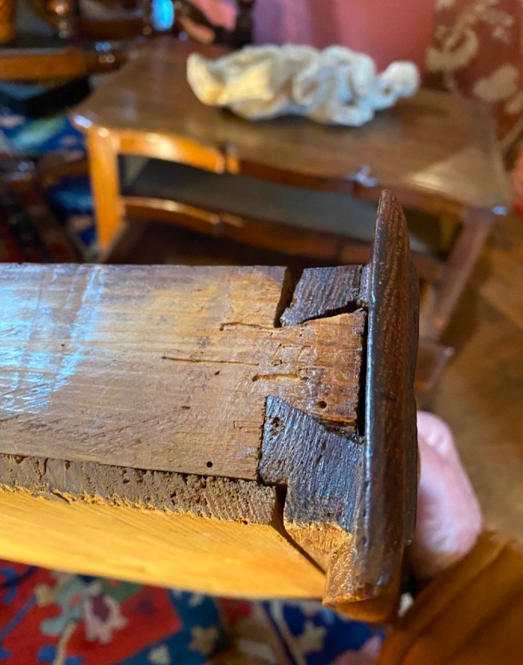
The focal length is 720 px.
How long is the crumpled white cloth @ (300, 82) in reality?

0.41 metres.

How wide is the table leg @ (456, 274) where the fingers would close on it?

0.04 metres.

